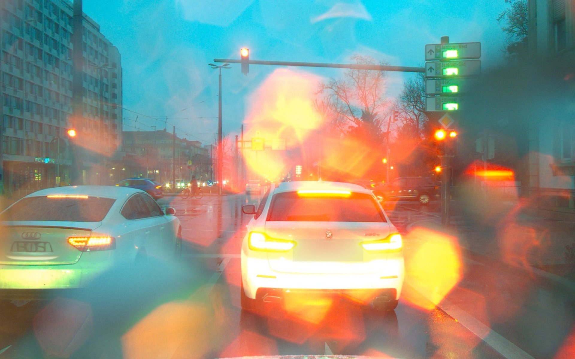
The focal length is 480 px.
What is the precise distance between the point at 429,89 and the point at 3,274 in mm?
14288

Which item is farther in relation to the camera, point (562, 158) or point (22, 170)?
point (22, 170)

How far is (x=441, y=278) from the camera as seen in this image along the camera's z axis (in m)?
4.64

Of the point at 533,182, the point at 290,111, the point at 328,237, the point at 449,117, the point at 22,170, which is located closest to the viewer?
the point at 328,237

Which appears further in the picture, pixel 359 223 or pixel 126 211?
pixel 126 211

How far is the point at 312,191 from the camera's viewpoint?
501cm

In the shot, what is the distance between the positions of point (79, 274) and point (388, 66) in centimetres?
1374

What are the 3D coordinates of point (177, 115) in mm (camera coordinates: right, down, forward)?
(-10407, -5230, 43760)

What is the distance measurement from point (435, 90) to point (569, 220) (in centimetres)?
593

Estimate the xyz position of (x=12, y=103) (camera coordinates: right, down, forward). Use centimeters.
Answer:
(-3988, -987, 6894)

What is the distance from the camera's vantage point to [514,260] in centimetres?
895

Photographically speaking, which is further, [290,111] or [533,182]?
[290,111]

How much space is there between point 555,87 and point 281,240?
52.1ft

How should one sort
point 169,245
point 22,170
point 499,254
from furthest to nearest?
point 22,170
point 499,254
point 169,245

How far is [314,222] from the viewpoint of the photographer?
4.88m

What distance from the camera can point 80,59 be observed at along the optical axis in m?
18.1

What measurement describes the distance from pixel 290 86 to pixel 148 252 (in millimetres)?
64121

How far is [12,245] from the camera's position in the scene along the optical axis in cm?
494

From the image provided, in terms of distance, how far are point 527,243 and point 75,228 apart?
948cm

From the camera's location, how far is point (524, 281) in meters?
7.59

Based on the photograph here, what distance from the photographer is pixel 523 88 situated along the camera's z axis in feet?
51.2

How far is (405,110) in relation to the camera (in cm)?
1668

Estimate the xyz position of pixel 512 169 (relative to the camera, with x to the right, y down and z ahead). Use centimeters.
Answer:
(724, -24, 1590)
